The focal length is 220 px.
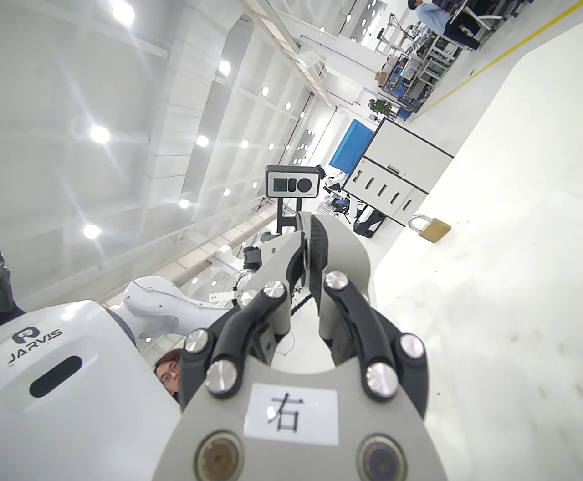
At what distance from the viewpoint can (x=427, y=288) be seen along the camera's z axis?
0.34 m

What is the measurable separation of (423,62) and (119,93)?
5273mm

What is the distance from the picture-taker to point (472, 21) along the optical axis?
2619 mm

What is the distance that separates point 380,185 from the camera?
193.4 cm

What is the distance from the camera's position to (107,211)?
10.503ft

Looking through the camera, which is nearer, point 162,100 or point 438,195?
point 438,195

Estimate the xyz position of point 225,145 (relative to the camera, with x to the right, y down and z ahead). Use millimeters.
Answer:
(-1313, -1653, 4640)

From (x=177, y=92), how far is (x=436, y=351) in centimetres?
398.0

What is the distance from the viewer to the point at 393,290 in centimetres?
45.3

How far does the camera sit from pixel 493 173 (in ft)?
1.06

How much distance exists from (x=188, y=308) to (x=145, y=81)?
3.43m

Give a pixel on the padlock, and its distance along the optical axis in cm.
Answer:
[432, 229], 38.1 cm

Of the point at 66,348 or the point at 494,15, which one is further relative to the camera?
the point at 494,15

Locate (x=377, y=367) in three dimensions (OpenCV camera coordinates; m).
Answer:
(0.026, 0.041, 0.060)

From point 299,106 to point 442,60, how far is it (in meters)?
3.41

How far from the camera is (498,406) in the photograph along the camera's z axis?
0.15m

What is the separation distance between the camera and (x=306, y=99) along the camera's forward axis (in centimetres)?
600.0

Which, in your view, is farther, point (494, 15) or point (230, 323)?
point (494, 15)
